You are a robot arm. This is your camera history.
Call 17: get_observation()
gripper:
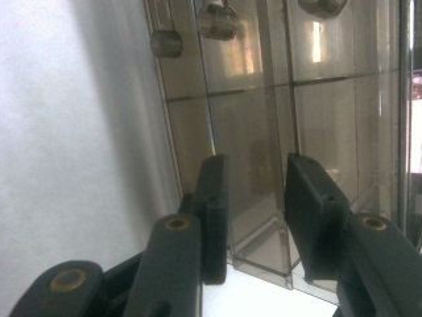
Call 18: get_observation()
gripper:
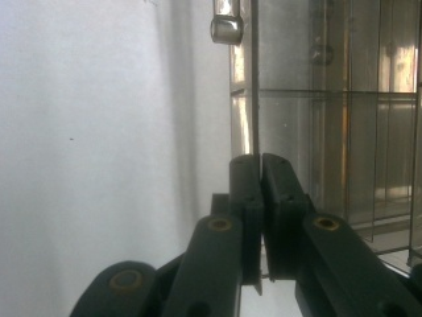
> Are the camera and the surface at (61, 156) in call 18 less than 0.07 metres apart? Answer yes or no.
no
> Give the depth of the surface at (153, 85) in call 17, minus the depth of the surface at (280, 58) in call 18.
-0.028 metres
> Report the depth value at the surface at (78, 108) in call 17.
0.118 metres
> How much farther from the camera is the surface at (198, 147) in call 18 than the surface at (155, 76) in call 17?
0.022 metres
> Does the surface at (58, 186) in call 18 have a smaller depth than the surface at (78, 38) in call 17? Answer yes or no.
no
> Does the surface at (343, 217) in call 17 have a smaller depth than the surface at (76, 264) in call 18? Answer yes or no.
yes
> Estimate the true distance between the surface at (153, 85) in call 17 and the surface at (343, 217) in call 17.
0.107 metres
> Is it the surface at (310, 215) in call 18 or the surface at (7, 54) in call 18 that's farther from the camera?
the surface at (7, 54) in call 18
